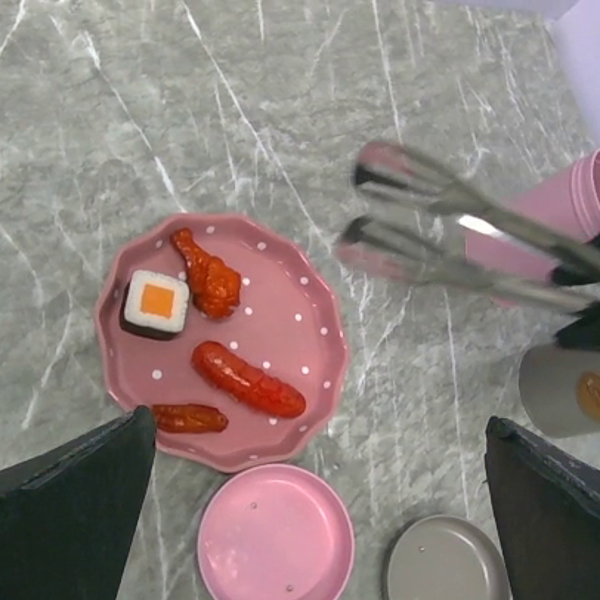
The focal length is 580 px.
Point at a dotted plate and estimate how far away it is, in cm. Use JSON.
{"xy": [285, 328], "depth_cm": 47.0}
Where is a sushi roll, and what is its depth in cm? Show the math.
Location: (154, 309)
Opposite edges: (148, 337), (162, 274)
Apparent size = sqrt((162 - 148)^2 + (337 - 274)^2) = 65 px
Actual size: about 4.5 cm
Distance = focal length * actual size / apparent size = 580 * 4.5 / 65 = 40.2 cm
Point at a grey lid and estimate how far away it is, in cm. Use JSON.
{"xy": [447, 575], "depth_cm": 49.8}
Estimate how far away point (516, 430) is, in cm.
12.8
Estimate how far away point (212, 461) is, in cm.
39.7
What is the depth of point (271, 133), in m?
0.52
